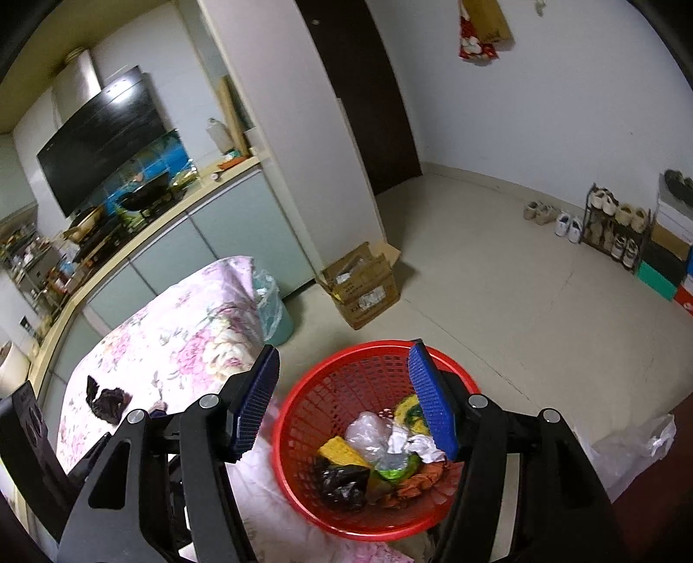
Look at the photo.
Input: Report the depth value at the surface at column 419, row 408. (in mm) A rough figure will do. Use a full sentence.
Output: In camera coordinates, the surface at column 419, row 408 has a depth of 285 millimetres.
Input: Report the depth value at the surface at column 511, row 474. (in mm) A rough figure will do. Use a full sentence.
Output: In camera coordinates, the surface at column 511, row 474 has a depth of 517 millimetres.
Input: Report the depth value at the surface at column 503, row 214. (in mm) A rough figure will do. Use a full sentence.
Output: In camera coordinates, the surface at column 503, row 214 has a depth of 1396 millimetres.
Input: Report the depth value at the surface at column 242, row 90. (in mm) A rough figure will do. Use a full sentence.
Output: In camera coordinates, the surface at column 242, row 90 has a depth of 648 millimetres.
